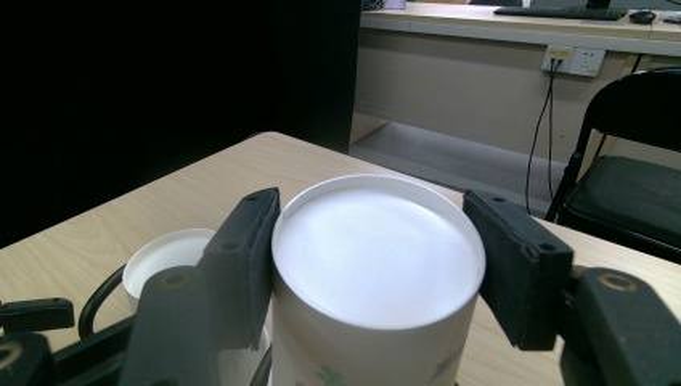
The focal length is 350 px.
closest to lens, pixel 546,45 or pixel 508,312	Pixel 508,312
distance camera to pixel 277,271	79 millimeters
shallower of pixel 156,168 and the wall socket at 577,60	Pixel 156,168
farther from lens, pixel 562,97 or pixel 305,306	Pixel 562,97
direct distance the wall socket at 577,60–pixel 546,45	108 millimeters
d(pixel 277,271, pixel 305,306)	12 millimeters
